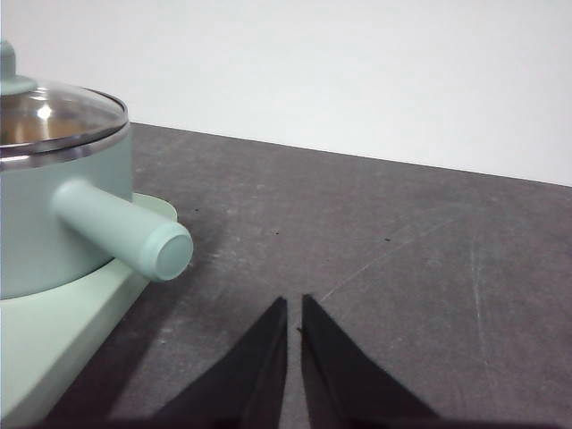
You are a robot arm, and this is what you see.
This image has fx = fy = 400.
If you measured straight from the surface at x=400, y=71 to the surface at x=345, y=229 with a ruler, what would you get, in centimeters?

Close to 33.2 centimeters.

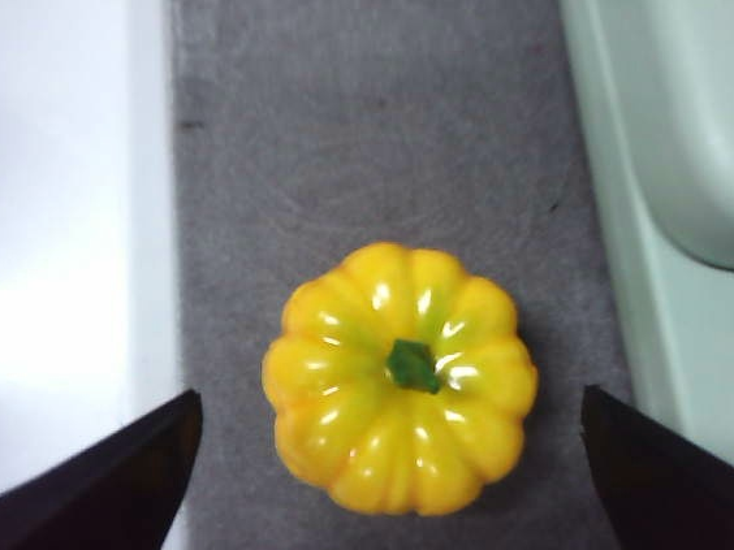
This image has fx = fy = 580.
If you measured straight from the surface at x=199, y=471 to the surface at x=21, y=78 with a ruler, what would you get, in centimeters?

Close to 16.8 centimeters.

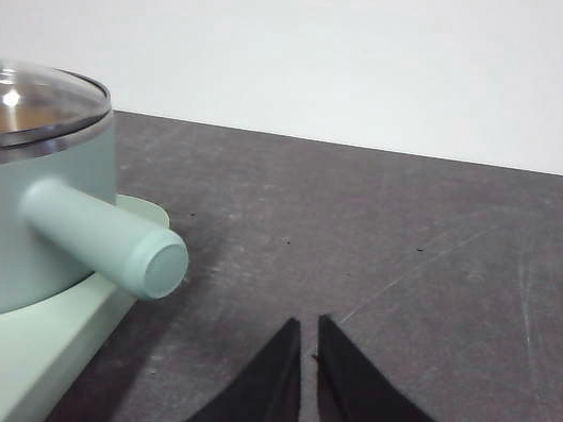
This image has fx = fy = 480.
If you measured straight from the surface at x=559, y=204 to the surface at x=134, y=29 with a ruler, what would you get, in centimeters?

Close to 63.8 centimeters.

